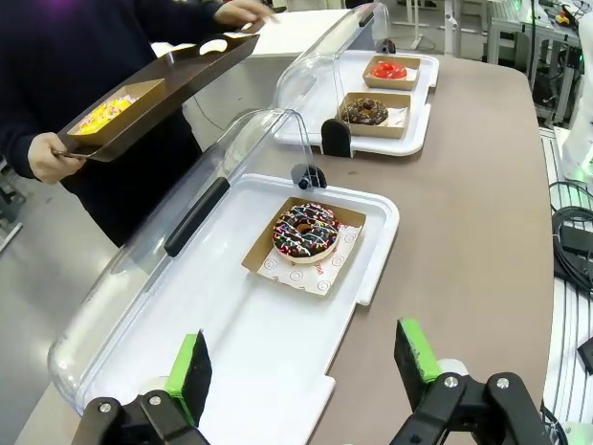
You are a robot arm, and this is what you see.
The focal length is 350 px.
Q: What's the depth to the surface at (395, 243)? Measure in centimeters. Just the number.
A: 48.3
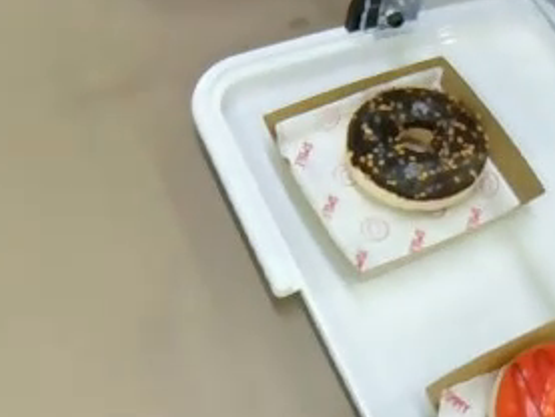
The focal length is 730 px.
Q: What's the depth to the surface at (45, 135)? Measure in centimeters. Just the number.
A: 50.2
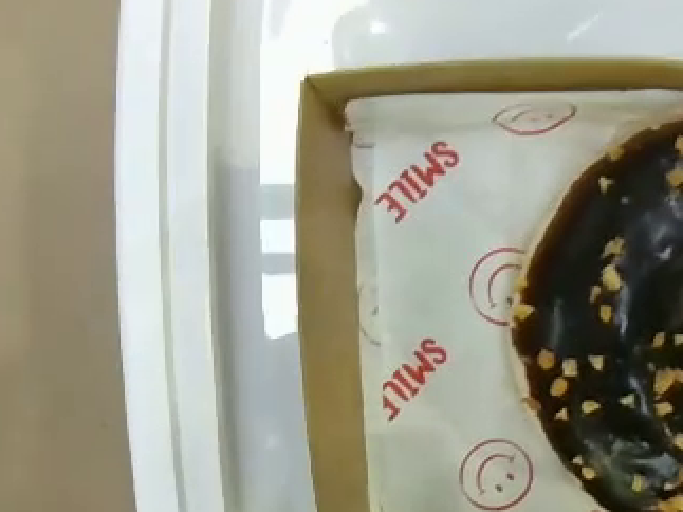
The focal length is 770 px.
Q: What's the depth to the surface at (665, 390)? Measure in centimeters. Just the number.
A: 13.6
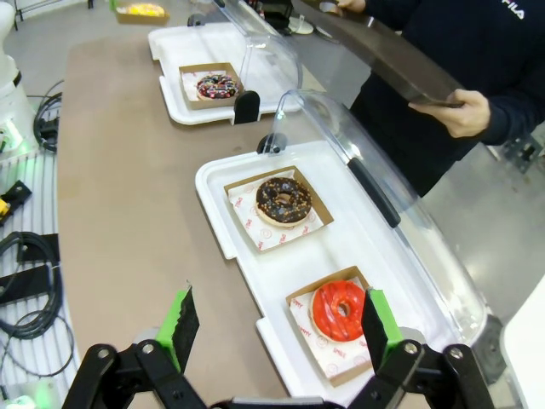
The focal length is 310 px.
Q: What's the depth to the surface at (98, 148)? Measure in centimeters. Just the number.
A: 52.5
